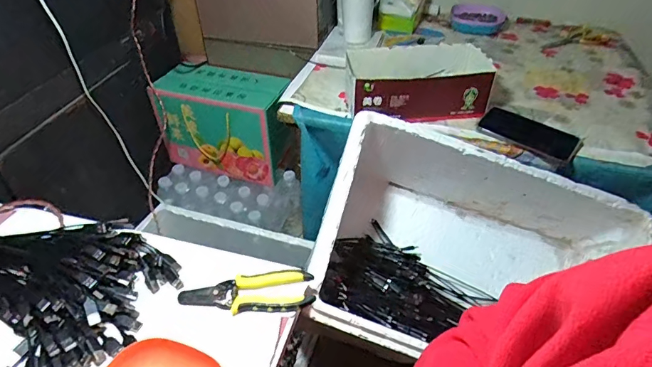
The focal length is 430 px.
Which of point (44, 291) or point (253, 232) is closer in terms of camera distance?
point (44, 291)

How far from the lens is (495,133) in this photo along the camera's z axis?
0.77 metres

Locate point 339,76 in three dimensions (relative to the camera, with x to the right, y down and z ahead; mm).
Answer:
(28, -228, 915)

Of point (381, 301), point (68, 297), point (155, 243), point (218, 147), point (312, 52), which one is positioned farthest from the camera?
point (218, 147)

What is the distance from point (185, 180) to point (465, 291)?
29.91 inches

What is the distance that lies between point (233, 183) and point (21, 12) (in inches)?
22.32

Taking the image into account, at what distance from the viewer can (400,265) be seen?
28.96 inches

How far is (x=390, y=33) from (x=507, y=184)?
1.742ft

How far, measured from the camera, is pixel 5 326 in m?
0.53

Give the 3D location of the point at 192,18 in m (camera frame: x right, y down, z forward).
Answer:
(-0.333, -0.411, 1.074)

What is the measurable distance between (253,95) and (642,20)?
2.422 ft

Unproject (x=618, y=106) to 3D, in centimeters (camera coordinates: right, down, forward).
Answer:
(59.0, -15.6, 86.9)

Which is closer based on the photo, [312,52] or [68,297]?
[68,297]

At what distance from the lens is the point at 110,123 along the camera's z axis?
36.67 inches

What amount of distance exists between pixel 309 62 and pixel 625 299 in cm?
85.2

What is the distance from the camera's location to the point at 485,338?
38.8 centimetres

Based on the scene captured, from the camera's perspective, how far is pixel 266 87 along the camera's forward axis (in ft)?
3.35

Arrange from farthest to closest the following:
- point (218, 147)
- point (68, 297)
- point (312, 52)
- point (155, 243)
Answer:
point (218, 147), point (312, 52), point (155, 243), point (68, 297)

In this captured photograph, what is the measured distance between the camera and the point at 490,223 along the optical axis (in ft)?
2.83

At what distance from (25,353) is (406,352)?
1.512ft

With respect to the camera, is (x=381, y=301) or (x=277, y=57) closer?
(x=381, y=301)

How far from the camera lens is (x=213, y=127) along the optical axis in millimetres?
1059

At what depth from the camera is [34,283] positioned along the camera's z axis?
54.8 cm
